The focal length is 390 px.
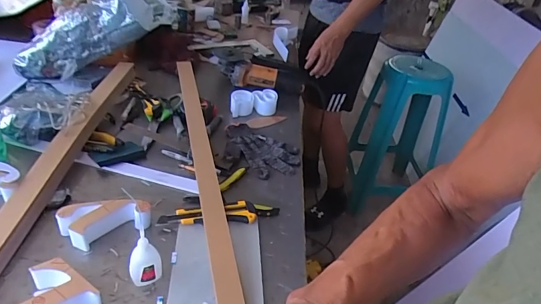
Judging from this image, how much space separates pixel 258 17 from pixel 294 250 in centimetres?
113.4

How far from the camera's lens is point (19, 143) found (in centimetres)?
76.6

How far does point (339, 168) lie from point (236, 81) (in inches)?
31.08

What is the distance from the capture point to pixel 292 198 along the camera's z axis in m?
0.76

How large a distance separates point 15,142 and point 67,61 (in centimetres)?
25.9

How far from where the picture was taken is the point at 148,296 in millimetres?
558

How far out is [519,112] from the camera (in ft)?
0.94

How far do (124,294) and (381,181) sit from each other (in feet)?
5.95

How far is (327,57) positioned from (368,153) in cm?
67.1

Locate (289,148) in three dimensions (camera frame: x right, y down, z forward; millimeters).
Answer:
(44, -7, 889)

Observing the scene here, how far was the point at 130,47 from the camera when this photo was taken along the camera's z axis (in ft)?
3.49

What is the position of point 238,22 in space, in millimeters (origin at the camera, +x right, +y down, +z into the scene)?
(-125, -497, 1481)

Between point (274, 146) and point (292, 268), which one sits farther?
point (274, 146)

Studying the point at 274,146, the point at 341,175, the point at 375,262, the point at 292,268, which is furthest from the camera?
the point at 341,175

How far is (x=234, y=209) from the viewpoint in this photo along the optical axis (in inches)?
26.99

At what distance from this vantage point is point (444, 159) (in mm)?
1998

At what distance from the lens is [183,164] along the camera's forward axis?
0.79m

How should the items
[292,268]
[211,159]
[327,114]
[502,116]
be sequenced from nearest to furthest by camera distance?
[502,116] < [292,268] < [211,159] < [327,114]

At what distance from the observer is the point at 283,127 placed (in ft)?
3.19

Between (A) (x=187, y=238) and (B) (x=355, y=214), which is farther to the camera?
(B) (x=355, y=214)

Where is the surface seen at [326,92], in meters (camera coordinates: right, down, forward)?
(0.197, -0.211, 1.361)

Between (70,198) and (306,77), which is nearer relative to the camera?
(70,198)

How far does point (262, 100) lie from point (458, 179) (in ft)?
2.25
